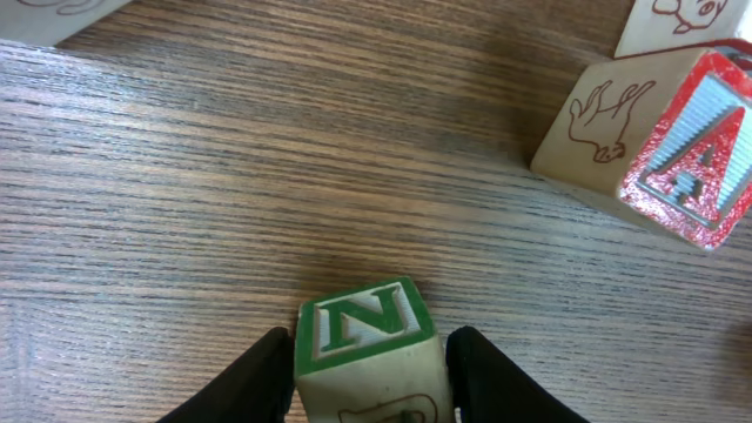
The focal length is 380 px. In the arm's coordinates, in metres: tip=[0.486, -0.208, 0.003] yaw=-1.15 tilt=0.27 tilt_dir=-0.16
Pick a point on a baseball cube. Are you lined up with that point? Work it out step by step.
Baseball cube: pixel (369, 351)
Spot straight below the gripper: (374, 347)
Error right in the picture ≈ -0.004 m
Error up in the picture ≈ 0.011 m
Picture right, in the arm's axes = (cos(yaw), sin(yaw)) = (cos(-1.15), sin(-1.15)) = (0.408, -0.913)
Picture up, in the arm's axes = (-sin(yaw), cos(yaw)) = (0.913, 0.408)
Move = error right × picture right + error up × picture up = -0.004 × (0.408, -0.913) + 0.011 × (0.913, 0.408) = (0.008, 0.008) m
New position = tip + move = (0.486, -0.208) + (0.008, 0.008) = (0.494, -0.200) m
Length of the move = √(0.008² + 0.008²) = 0.011 m
Lined up (within 0.02 m)? 0.011 < 0.02, so yes
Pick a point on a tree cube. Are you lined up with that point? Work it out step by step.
Tree cube: pixel (722, 33)
Spot straight below the gripper: (374, 347)
Error right in the picture ≈ 0.060 m
Error up in the picture ≈ 0.072 m
Picture right, in the arm's axes = (cos(yaw), sin(yaw)) = (cos(-1.15), sin(-1.15)) = (0.408, -0.913)
Picture up, in the arm's axes = (-sin(yaw), cos(yaw)) = (0.913, 0.408)
Move = error right × picture right + error up × picture up = 0.060 × (0.408, -0.913) + 0.072 × (0.913, 0.408) = (0.090, -0.025) m
New position = tip + move = (0.486, -0.208) + (0.090, -0.025) = (0.576, -0.233) m
Length of the move = √(0.090² + (-0.025)²) = 0.093 m
Lined up (within 0.02 m)? 0.093 ≥ 0.02, so no
